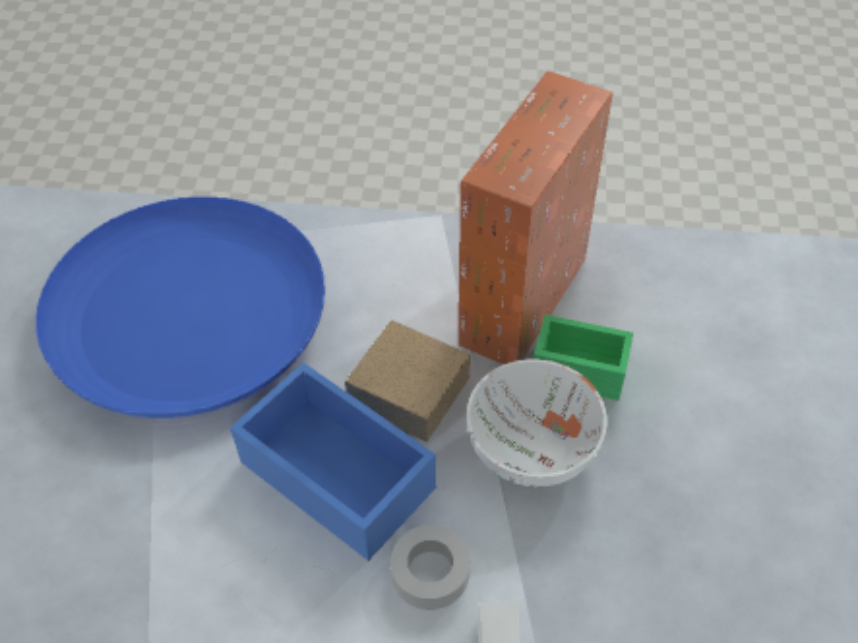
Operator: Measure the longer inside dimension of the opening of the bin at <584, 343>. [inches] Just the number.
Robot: 2.4
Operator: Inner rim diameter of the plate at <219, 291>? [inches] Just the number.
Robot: 9.2
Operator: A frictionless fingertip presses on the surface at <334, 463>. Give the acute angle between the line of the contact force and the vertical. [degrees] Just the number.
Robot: 0
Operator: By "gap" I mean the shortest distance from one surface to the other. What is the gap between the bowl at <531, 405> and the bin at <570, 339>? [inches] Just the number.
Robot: 0.5
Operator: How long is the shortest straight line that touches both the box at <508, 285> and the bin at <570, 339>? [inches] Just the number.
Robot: 0.2
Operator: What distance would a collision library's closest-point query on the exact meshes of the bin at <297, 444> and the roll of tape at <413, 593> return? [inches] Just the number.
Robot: 0.5
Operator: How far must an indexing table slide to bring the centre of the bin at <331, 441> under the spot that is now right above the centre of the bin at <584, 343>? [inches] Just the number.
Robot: 8.5
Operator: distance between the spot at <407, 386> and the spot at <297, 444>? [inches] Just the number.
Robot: 3.8
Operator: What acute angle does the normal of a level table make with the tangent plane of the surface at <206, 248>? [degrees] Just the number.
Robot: 90
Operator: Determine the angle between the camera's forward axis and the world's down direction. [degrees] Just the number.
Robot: 39
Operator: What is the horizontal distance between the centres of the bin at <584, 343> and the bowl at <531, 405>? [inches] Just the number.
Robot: 3.4
